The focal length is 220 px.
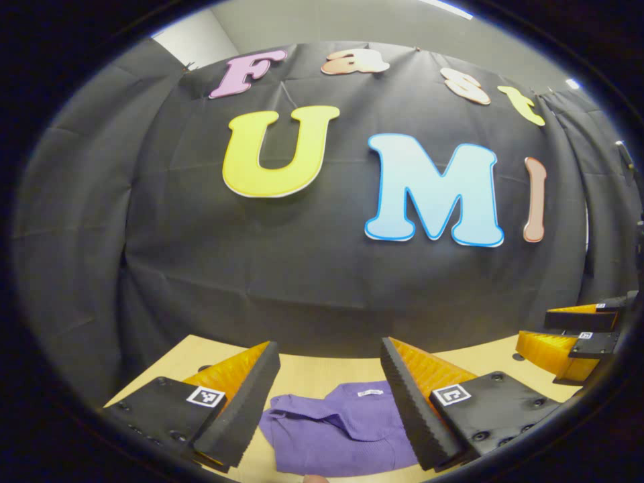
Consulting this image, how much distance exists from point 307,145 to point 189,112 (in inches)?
25.30

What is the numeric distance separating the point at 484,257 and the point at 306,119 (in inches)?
27.32

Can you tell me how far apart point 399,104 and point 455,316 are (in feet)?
2.465

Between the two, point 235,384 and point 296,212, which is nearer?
point 235,384

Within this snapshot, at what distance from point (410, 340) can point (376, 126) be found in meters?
0.707

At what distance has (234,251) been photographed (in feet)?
1.849

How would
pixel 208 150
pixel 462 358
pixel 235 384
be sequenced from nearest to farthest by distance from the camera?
1. pixel 235 384
2. pixel 462 358
3. pixel 208 150

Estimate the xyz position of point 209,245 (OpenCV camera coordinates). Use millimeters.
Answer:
(-335, 13, 577)

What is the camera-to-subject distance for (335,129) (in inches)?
21.32

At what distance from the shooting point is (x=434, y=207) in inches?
18.89

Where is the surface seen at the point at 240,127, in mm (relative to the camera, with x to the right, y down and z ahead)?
(-279, -438, 592)

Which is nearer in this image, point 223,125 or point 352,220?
point 352,220

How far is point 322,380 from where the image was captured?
0.420 meters

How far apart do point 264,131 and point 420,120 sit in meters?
0.482

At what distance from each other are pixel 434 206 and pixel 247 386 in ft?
1.785

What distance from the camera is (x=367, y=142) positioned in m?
0.521

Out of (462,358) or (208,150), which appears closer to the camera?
(462,358)

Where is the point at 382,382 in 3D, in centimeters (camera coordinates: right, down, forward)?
(14.1, 38.7, 40.0)

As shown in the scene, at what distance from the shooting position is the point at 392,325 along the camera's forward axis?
1.674ft

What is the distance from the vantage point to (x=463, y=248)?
1.563 ft

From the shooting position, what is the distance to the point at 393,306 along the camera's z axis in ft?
1.651

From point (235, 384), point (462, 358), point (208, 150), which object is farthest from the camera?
point (208, 150)

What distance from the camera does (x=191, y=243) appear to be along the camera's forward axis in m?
0.589
